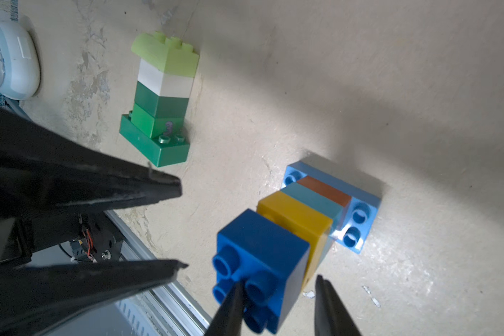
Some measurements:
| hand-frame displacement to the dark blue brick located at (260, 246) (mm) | 8 left, 23 up, 3 forward |
